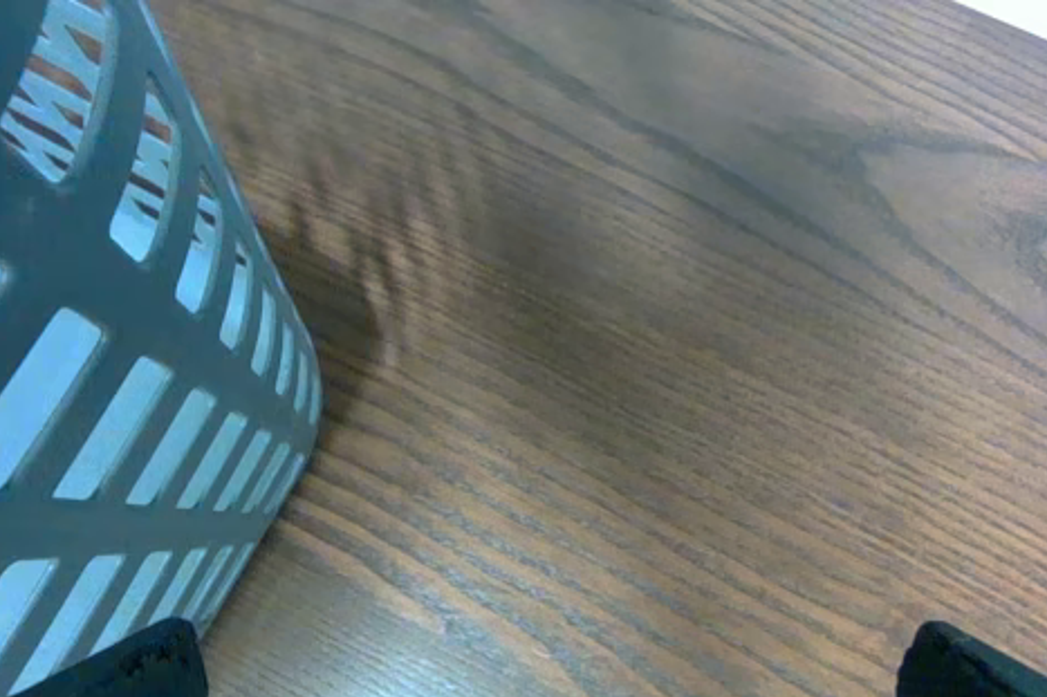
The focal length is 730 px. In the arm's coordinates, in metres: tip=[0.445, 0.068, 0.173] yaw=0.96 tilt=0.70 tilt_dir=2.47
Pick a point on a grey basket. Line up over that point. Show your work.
Grey basket: at (75, 382)
Going straight down, the gripper lands at: (518, 614)
Error right in the picture ≈ -0.065 m
Error up in the picture ≈ 0.035 m
Picture right, in the arm's axes = (cos(yaw), sin(yaw)) = (cos(0.96), sin(0.96)) = (0.574, 0.819)
Picture up, in the arm's axes = (-sin(yaw), cos(yaw)) = (-0.819, 0.574)
Move = error right × picture right + error up × picture up = -0.065 × (0.574, 0.819) + 0.035 × (-0.819, 0.574) = (-0.066, -0.033) m
Target = tip + move = (0.445, 0.068) + (-0.066, -0.033) = (0.379, 0.035) m
Length of the move = √((-0.066)² + (-0.033)²) = 0.074 m
Lined up before moving (within 0.02 m)? 0.074 ≥ 0.02, so no
